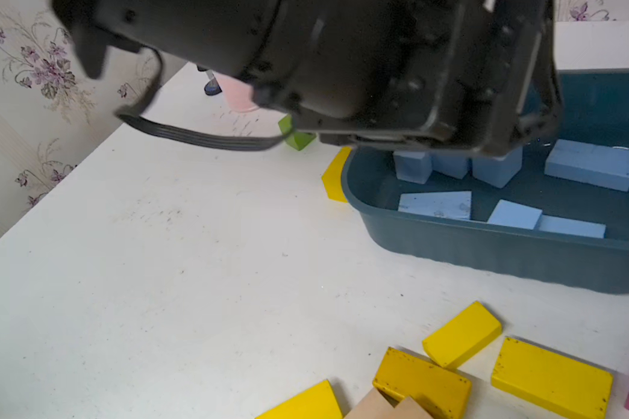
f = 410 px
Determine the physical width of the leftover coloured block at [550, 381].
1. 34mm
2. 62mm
1
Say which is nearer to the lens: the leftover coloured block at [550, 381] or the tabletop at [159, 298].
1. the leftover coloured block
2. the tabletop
1
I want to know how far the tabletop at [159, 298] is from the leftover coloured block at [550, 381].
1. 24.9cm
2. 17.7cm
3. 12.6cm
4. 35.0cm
4
